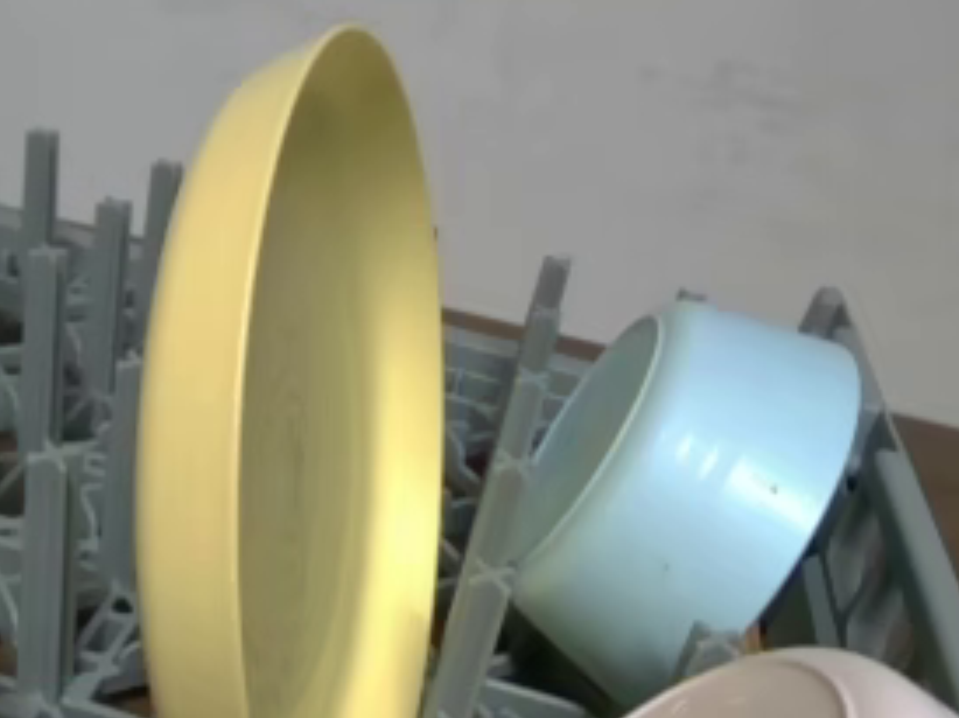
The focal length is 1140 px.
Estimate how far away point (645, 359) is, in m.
0.302
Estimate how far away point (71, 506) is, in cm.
27.9
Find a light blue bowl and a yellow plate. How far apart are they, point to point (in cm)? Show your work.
Light blue bowl: pixel (691, 453), depth: about 27.9 cm
Yellow plate: pixel (288, 443), depth: about 26.5 cm
Gap across the image: about 9.8 cm
Depth gap = 27.9 - 26.5 = 1.4 cm
Straight-line distance = sqrt(gap across the image^2 + depth gap^2) = sqrt(9.8^2 + 1.4^2) = 9.9 cm
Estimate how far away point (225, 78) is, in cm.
58.1
